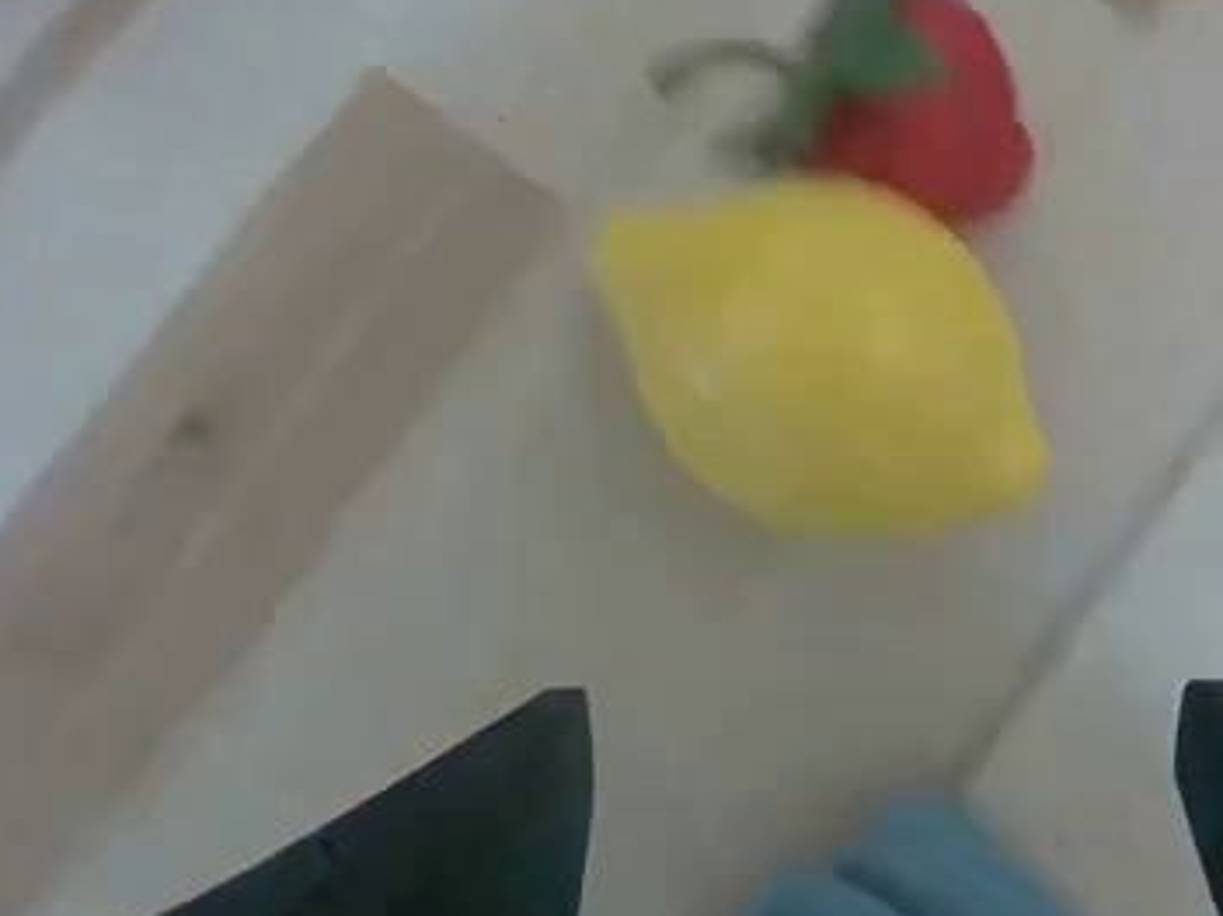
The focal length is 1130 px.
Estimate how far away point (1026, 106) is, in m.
0.170
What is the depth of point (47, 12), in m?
0.169
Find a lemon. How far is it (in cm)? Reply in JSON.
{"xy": [820, 353], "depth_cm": 12.8}
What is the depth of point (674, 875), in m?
0.158
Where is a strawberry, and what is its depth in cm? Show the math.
Position in the image: (907, 102)
Endpoints: (779, 169), (990, 33)
Apparent size = sqrt((990 - 779)^2 + (169 - 33)^2) = 251 px
Real size ≈ 3.3 cm
Depth = focal length * real size / apparent size = 1130 * 3.3 / 251 = 14.9 cm
